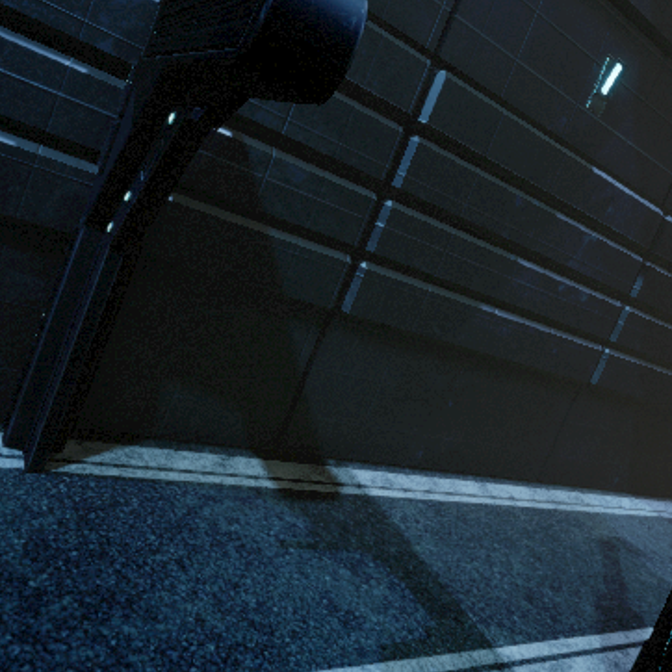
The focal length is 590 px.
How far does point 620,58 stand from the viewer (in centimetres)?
902

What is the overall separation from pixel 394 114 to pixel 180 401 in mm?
4667

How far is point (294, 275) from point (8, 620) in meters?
4.50

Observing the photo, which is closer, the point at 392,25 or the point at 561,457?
the point at 392,25

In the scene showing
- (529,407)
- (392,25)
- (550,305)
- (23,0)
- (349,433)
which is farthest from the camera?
(529,407)

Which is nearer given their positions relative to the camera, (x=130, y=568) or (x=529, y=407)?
(x=130, y=568)

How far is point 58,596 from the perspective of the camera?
17.0 ft

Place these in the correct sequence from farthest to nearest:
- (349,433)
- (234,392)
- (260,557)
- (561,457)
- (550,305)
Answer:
(561,457) → (550,305) → (349,433) → (234,392) → (260,557)

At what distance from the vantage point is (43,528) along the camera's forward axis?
19.2 ft

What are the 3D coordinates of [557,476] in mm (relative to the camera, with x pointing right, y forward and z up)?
(4660, 12293, -2872)

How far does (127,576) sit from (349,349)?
167 inches

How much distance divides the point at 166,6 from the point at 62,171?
1.96m

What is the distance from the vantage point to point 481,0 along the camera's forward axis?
7.62 m

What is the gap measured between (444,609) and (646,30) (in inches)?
360

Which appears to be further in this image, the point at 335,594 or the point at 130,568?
the point at 335,594

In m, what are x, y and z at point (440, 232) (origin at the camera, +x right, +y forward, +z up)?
(1.56, 8.50, 1.53)

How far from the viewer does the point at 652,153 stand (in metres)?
10.1

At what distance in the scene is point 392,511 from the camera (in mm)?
8634

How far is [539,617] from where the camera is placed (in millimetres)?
7421

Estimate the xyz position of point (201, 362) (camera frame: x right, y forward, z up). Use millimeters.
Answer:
(-1685, 7901, -305)

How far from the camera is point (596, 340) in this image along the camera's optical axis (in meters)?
11.3

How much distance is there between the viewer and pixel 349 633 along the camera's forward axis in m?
5.95

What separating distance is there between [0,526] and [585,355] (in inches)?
370
